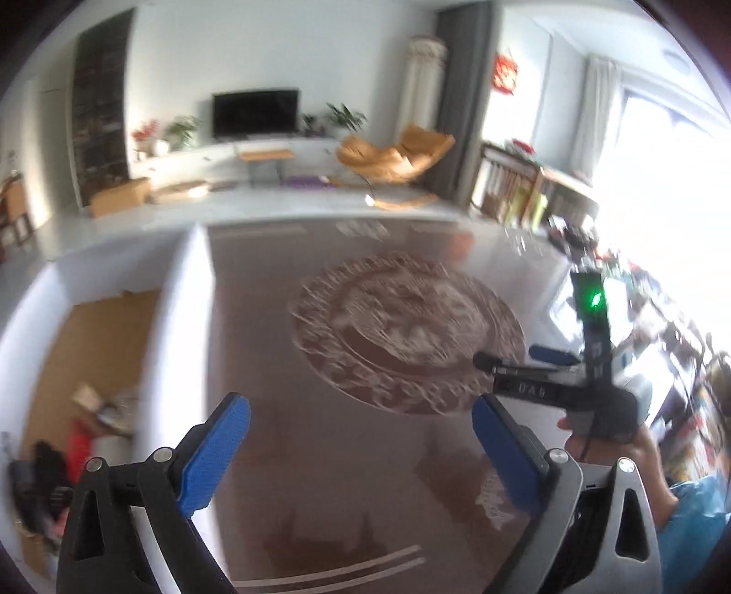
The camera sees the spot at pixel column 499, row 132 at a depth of 2096 mm.
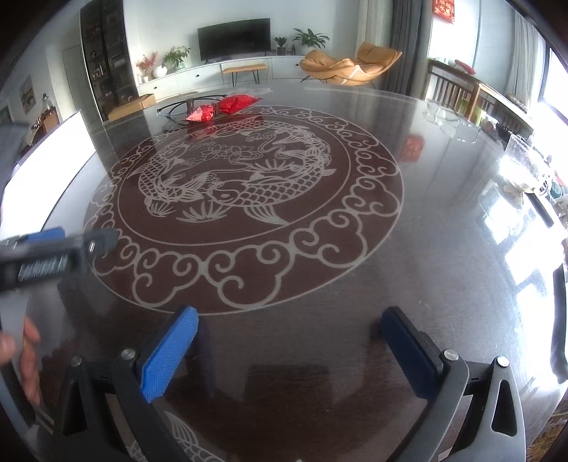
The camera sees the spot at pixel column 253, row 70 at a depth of 1860 mm.
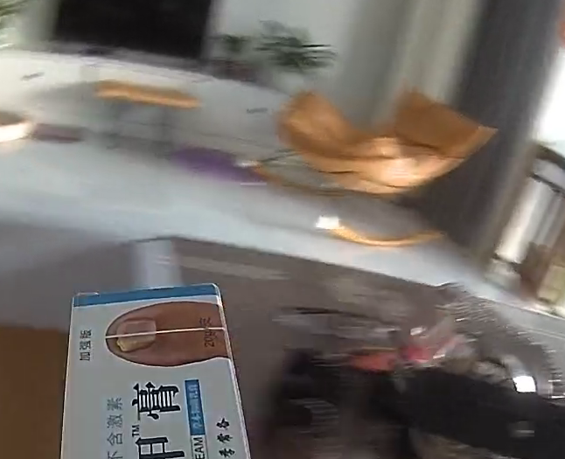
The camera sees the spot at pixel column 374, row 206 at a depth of 2888 mm.
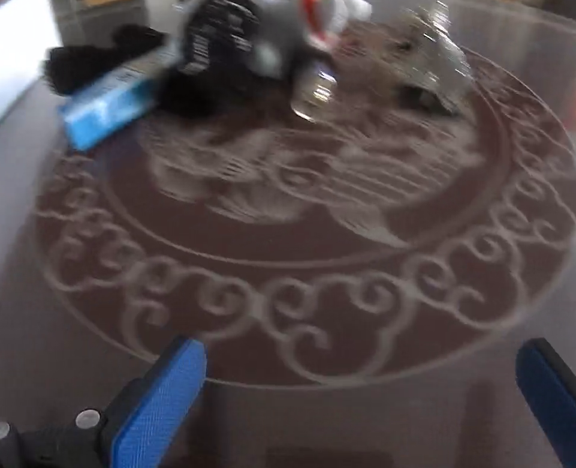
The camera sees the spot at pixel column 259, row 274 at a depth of 162 mm.
